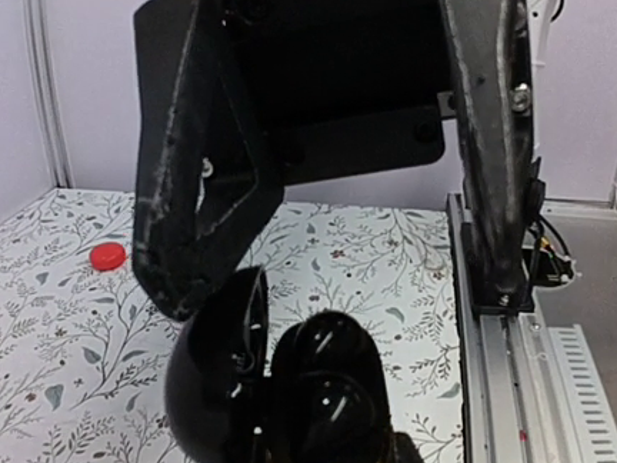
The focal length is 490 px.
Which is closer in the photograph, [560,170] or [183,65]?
[183,65]

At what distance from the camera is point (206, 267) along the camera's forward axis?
0.287 ft

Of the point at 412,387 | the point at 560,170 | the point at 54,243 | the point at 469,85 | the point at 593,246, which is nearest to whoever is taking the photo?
the point at 469,85

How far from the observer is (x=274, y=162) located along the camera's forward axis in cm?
14.1

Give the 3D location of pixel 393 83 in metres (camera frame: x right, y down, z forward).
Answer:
(0.023, -0.040, 0.127)

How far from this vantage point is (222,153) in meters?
0.124

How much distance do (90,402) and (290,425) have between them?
0.386m

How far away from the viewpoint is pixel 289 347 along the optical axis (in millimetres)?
87

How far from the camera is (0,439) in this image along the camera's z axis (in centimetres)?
33.7

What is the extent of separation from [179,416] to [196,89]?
6.2 cm

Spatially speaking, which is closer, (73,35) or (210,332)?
(210,332)

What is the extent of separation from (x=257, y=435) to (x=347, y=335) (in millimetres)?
26

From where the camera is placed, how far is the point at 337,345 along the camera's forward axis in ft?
0.286

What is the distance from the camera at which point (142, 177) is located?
79 millimetres

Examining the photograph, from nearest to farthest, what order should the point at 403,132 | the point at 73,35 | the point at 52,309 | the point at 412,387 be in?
1. the point at 403,132
2. the point at 412,387
3. the point at 52,309
4. the point at 73,35

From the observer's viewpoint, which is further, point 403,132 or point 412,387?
point 412,387

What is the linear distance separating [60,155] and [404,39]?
0.911 metres

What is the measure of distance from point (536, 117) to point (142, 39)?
0.692 m

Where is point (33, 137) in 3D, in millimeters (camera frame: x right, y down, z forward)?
(-519, -170, 807)

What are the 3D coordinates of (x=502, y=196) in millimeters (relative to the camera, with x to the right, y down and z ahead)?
(26, -5, 63)

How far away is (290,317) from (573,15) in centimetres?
57.0

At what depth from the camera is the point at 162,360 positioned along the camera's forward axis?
0.440 m

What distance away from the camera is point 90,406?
382 mm
